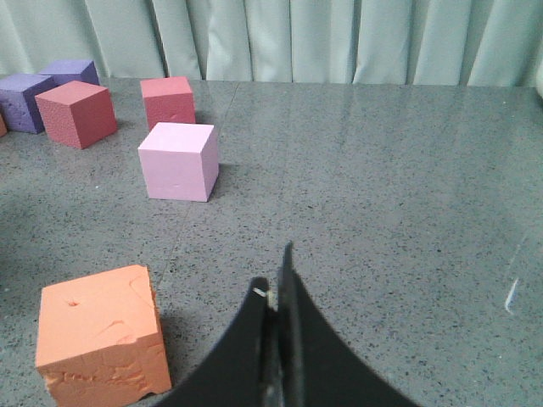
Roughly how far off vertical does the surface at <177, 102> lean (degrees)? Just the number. 2
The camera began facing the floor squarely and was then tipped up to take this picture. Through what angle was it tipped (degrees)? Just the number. 53
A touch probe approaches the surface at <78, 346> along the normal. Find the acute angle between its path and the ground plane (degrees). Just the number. 88
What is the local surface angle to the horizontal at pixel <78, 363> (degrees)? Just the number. 89
